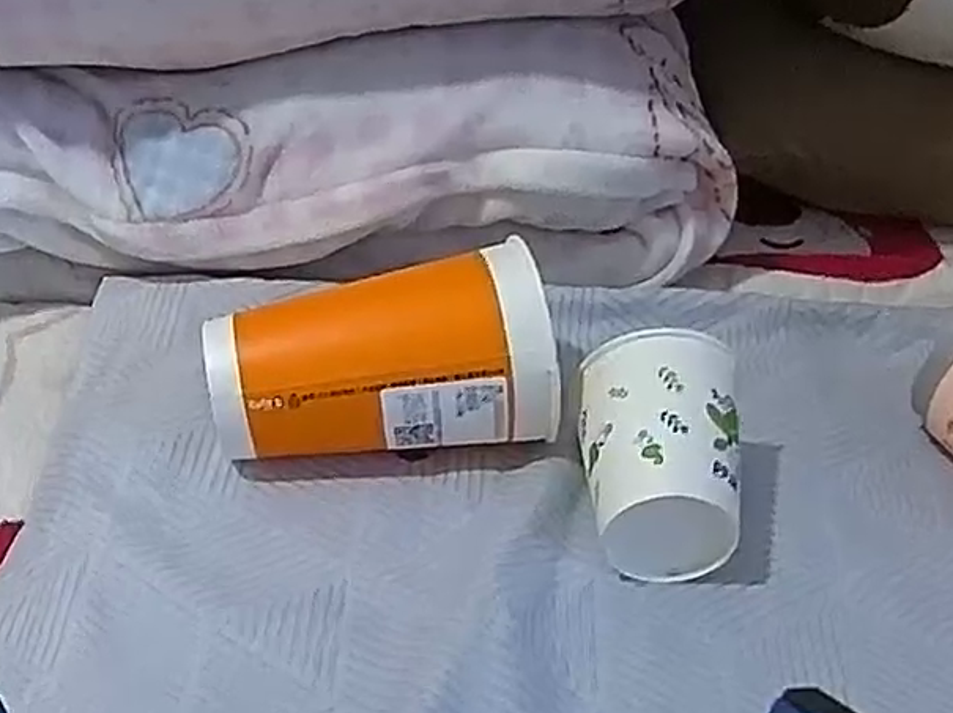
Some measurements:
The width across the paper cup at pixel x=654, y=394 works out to 59 mm.
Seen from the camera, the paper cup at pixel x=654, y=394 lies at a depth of 428 mm.
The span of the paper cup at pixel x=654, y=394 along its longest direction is 96 mm.
